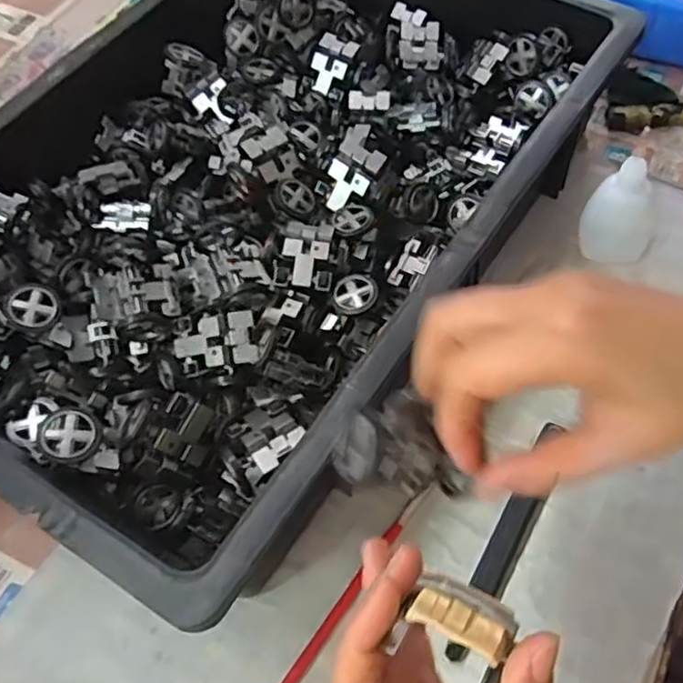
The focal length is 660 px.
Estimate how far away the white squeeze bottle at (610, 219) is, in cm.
42.2
